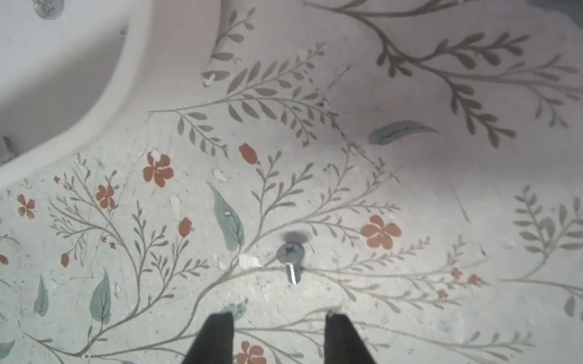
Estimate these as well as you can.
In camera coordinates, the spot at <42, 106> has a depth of 17.6 cm.
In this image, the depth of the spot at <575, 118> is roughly 12.0 cm.
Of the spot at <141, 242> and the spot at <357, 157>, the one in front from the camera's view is the spot at <357, 157>.
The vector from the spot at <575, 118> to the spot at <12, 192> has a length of 26.9 cm.
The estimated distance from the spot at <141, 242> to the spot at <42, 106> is 8.5 cm.
